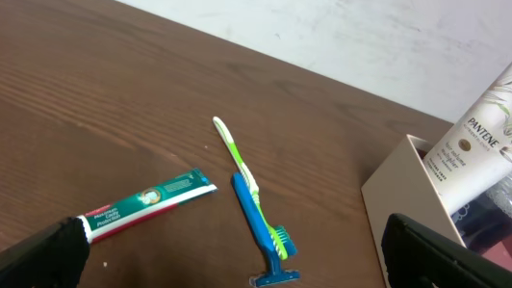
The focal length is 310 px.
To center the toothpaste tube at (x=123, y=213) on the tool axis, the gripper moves 8cm left and 10cm down.
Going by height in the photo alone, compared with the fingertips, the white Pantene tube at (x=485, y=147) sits higher.
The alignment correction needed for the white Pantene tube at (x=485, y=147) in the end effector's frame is 21cm right and 6cm down.
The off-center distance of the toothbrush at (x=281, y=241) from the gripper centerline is 5cm right.
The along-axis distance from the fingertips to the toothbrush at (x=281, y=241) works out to 13cm.
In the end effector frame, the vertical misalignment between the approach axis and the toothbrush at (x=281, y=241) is 14cm down.
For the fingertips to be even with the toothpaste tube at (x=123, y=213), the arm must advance 11cm.
